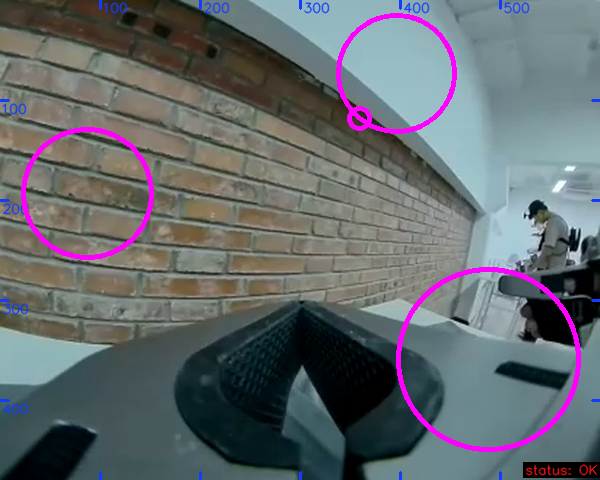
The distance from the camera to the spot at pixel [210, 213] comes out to 46.0 cm.
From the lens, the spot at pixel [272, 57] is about 43.7 cm away.
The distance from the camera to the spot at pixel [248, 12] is 27.6 cm.
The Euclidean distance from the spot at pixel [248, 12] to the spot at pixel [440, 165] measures 109.1 cm.
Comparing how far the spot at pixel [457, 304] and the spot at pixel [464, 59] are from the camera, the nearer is the spot at pixel [464, 59].
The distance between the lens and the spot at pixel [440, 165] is 97.9 cm.
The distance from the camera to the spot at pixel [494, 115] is 203.4 cm.
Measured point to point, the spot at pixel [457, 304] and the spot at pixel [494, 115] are 250.3 cm apart.
